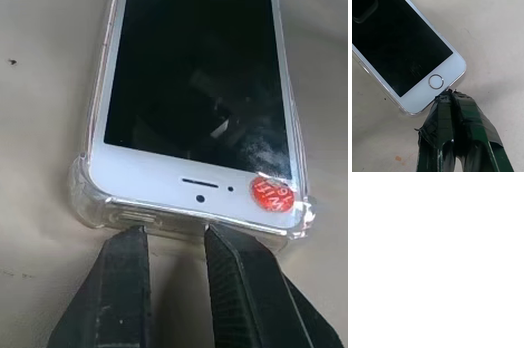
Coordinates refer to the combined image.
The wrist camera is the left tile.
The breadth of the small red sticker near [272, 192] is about 1 centimetre.
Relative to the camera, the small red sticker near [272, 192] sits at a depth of 11 centimetres.
